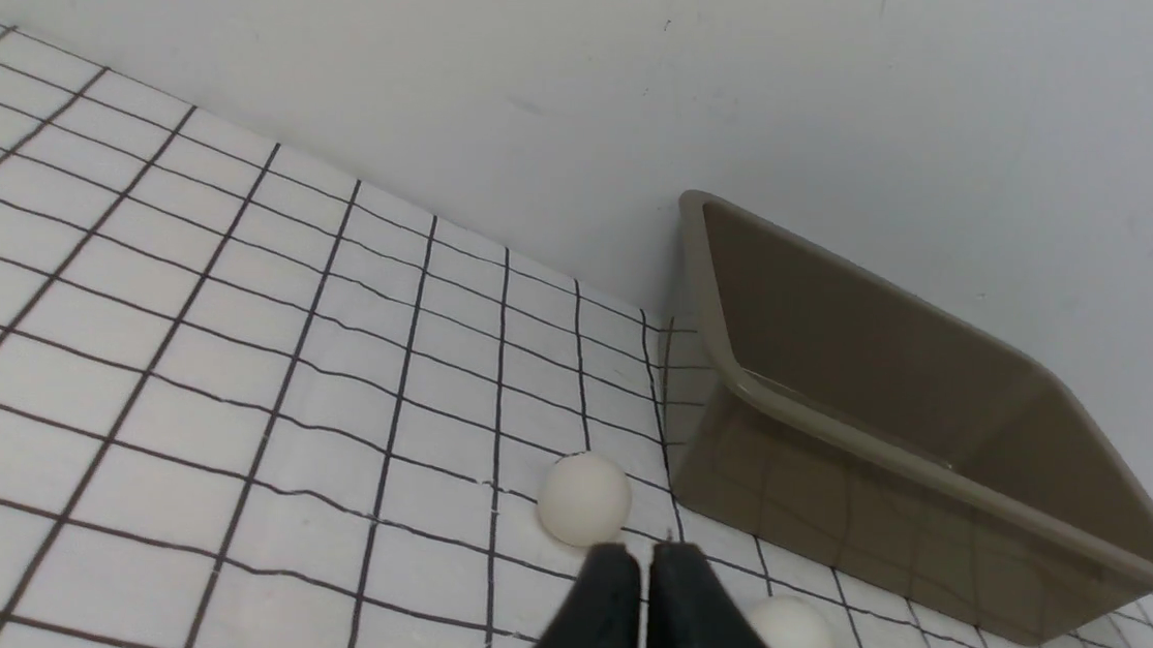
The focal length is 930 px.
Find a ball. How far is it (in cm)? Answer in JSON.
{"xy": [585, 494], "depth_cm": 38.1}
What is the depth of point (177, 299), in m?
0.39
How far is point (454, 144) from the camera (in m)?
0.55
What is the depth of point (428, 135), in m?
0.55
